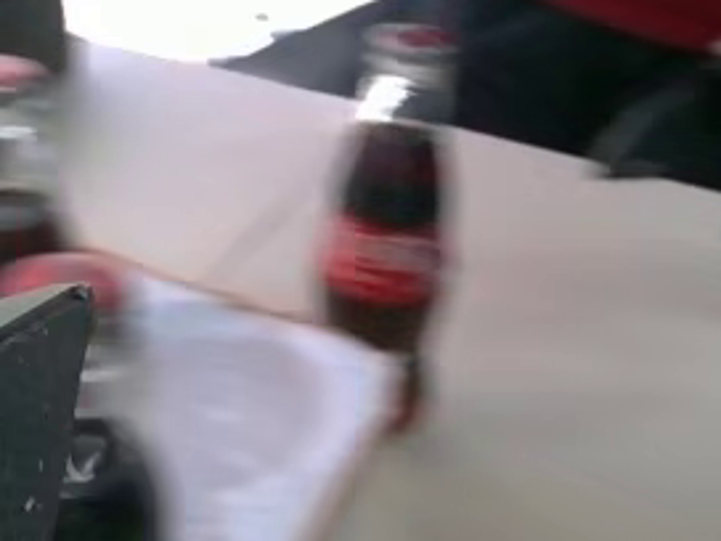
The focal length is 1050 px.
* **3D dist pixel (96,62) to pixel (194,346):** 0.52 meters
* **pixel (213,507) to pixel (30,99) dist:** 0.13 meters
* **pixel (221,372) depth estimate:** 0.34 meters
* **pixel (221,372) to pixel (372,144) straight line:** 0.11 meters
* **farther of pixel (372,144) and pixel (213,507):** Pixel (372,144)
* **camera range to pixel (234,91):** 0.80 meters
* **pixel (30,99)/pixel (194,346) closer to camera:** Pixel (30,99)
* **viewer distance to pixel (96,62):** 0.81 meters
